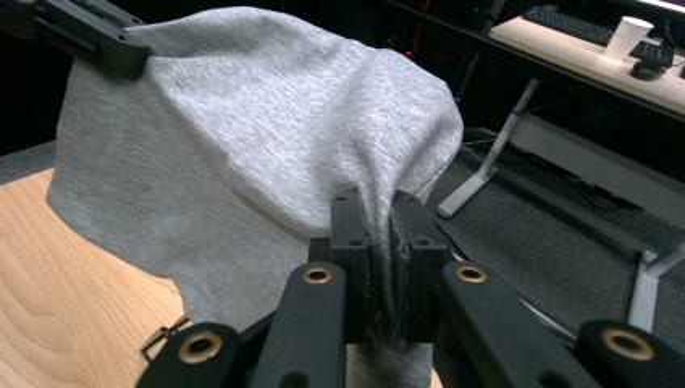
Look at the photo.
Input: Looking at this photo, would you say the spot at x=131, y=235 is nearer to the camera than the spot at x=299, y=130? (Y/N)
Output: N.
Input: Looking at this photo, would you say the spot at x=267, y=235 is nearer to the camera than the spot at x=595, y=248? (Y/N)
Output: Y.
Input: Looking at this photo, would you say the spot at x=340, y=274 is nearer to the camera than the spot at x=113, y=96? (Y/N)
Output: Y.
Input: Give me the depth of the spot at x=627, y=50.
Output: About 95.0 cm.
